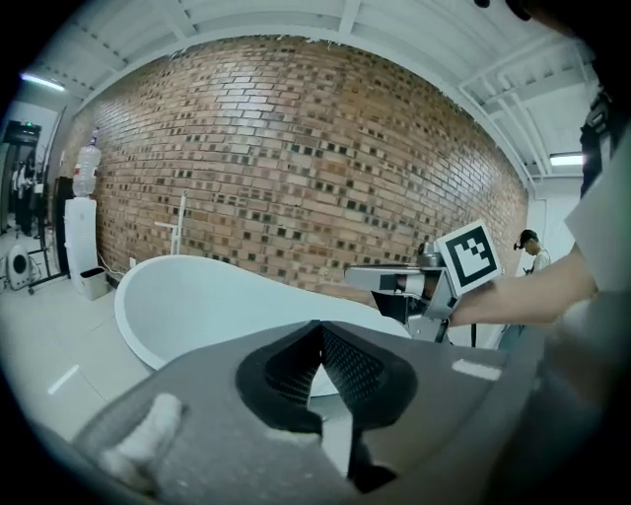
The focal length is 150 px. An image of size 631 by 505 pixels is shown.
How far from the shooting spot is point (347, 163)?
0.77m

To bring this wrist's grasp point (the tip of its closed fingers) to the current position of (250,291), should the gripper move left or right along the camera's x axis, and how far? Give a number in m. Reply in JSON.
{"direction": "left", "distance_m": 0.378}

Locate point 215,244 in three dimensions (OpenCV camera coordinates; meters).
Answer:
(-0.609, -0.032, 0.790)

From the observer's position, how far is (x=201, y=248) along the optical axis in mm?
784

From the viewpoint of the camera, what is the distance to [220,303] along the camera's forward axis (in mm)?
675

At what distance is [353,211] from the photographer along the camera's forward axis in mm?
832

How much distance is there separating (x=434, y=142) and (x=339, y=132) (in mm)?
740

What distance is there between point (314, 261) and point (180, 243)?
875mm

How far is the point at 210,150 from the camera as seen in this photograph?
674 millimetres

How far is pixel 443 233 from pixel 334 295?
93.9 centimetres

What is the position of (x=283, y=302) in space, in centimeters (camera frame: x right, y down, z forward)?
(-19.2, 30.3, 81.0)

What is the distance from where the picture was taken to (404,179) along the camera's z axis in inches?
32.23

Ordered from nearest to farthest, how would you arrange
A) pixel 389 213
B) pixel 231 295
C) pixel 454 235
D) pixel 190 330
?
pixel 454 235 → pixel 190 330 → pixel 231 295 → pixel 389 213

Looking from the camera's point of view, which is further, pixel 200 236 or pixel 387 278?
pixel 200 236

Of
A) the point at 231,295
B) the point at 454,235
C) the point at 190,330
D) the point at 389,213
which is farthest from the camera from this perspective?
the point at 389,213

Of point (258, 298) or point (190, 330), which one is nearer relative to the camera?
point (190, 330)

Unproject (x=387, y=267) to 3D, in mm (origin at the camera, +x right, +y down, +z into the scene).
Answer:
(87, 23, 172)

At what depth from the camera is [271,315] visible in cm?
77.1

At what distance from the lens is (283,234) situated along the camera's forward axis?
0.82 meters

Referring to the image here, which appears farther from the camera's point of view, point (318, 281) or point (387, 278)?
point (318, 281)

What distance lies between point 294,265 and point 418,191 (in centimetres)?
94.3

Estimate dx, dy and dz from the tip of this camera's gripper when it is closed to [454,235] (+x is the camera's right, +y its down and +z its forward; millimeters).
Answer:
(137, -68, 14)

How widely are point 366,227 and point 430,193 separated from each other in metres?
0.56

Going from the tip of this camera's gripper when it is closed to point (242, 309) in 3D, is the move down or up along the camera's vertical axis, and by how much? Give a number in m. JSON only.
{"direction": "down", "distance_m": 0.274}

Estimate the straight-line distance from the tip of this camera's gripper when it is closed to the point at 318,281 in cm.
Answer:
79.9

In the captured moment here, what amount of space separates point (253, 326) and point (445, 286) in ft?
2.88

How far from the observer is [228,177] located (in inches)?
28.45
